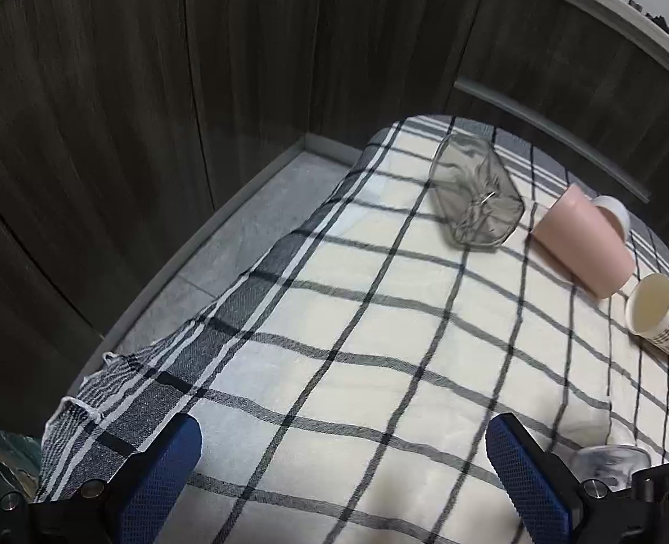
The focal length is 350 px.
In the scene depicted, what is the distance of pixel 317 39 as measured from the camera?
807 millimetres

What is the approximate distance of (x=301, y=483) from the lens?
16.8cm

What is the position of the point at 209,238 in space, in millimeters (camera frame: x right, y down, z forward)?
(-332, -96, 882)

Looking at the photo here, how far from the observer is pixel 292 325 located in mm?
231

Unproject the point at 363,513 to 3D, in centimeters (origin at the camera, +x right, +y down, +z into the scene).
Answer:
(1.6, 13.8, 16.3)

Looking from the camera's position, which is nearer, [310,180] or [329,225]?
[329,225]

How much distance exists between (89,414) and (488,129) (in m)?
0.57

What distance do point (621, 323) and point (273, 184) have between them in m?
0.95

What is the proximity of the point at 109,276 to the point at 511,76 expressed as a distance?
0.97 meters

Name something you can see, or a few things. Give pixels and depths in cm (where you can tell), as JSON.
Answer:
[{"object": "pink mug", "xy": [584, 246], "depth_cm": 26.6}, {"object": "smoky glass jar", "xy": [477, 196]}, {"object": "patterned paper cup", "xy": [663, 317]}]

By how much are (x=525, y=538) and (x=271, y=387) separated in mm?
204

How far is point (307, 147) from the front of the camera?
3.659 ft

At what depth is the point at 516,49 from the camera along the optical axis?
58.8 cm

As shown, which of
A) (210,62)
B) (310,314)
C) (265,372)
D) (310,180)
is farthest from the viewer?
(310,180)

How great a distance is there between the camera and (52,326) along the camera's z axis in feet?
1.48

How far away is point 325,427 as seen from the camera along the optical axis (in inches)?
7.60

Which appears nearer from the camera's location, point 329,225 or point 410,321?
point 410,321

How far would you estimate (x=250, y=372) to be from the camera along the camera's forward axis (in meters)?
0.20
